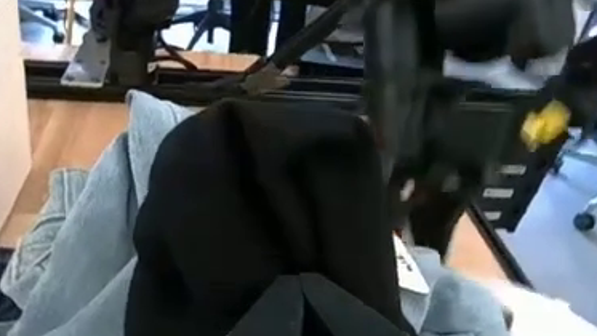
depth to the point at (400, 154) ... 0.359 meters
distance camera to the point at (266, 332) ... 0.075 meters
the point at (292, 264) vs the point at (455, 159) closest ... the point at (292, 264)
